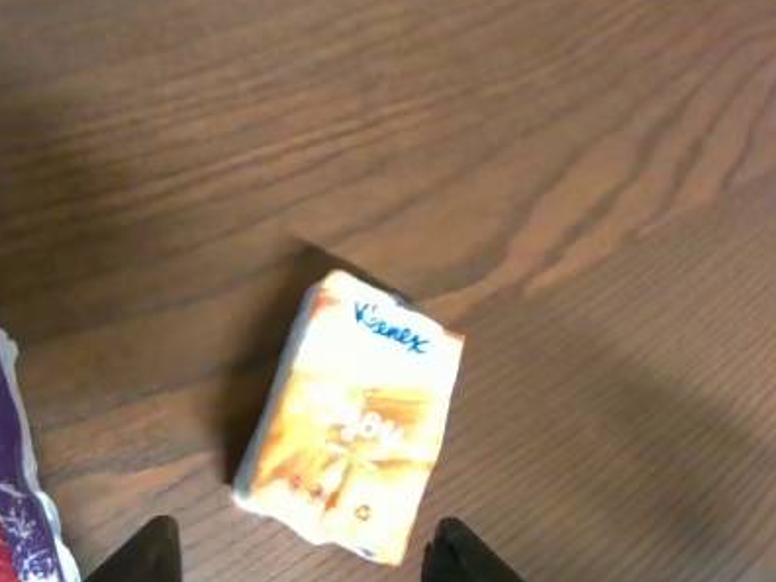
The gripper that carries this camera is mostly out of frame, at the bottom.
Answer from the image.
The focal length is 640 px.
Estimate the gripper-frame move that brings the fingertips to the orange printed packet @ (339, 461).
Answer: Right 1.2 cm / down 3.3 cm / forward 6.4 cm.
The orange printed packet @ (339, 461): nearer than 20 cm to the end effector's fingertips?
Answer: Yes.
